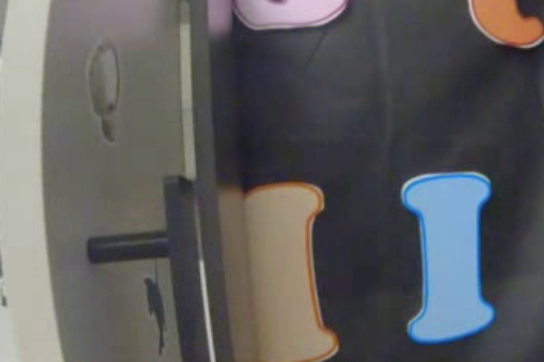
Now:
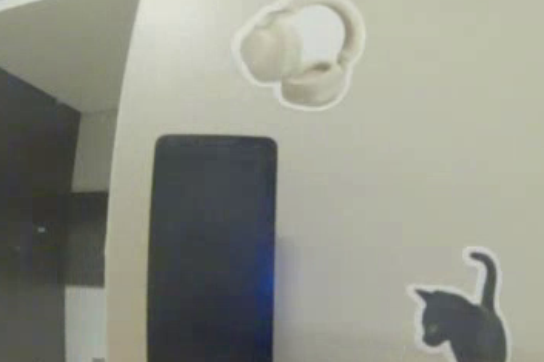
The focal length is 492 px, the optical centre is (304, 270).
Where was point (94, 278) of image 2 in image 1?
out of view
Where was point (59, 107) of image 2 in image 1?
out of view
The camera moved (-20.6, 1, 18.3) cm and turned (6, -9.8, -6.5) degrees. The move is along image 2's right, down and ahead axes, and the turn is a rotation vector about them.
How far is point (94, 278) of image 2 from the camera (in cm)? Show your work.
In image 1: out of view, so can't triangulate
Estimated depth ≈ 49.6 cm
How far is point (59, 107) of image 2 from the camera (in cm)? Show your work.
In image 1: out of view, so can't triangulate
Estimated depth ≈ 45.9 cm
